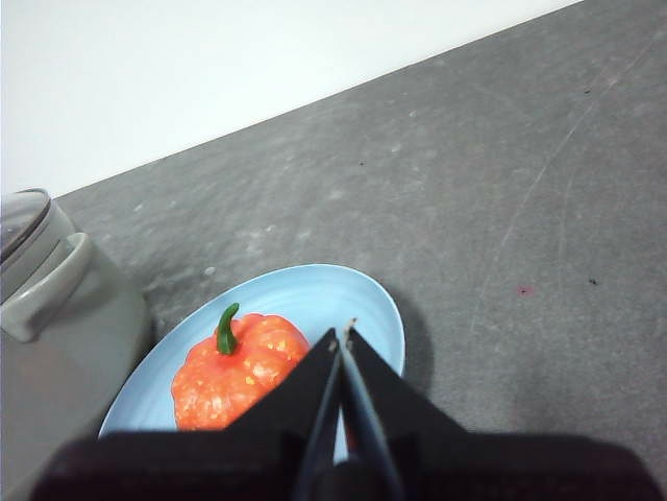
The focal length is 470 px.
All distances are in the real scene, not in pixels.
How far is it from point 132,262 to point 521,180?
1.417 ft

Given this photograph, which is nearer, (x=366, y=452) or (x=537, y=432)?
(x=366, y=452)

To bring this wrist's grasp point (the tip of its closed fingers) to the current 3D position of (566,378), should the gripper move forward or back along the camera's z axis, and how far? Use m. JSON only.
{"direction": "forward", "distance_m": 0.095}

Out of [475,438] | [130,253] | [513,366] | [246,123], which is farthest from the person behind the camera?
[246,123]

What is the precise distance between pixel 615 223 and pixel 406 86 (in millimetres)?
419

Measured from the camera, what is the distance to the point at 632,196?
305 millimetres

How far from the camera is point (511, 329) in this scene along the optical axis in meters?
0.264

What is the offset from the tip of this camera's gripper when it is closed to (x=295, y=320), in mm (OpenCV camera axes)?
(-34, 26, 207)

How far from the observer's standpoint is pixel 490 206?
359mm

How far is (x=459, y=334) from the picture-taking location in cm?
27.6

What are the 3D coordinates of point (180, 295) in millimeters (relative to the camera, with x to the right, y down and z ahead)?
(-152, 44, 444)

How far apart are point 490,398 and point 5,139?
102.0 cm

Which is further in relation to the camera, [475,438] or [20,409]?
[20,409]

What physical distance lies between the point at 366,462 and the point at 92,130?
37.37 inches

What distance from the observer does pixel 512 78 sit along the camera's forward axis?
524 mm

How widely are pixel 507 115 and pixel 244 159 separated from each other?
0.379 m

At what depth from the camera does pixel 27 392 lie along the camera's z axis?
0.268 meters

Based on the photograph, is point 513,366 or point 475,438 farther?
point 513,366

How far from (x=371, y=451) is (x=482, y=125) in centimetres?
43.5

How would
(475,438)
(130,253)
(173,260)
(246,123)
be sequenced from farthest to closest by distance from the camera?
(246,123) → (130,253) → (173,260) → (475,438)

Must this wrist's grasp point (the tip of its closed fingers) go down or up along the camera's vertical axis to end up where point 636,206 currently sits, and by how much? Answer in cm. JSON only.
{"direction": "up", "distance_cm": 5.3}

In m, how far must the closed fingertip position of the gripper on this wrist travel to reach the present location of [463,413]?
0.132

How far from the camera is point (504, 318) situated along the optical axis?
271mm

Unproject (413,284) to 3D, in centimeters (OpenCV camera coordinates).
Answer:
(4.9, 2.4, 32.6)

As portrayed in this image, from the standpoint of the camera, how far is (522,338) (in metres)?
0.256

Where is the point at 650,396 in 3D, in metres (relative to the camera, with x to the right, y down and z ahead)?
(0.136, 0.065, 0.207)

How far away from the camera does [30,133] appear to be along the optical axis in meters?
0.888
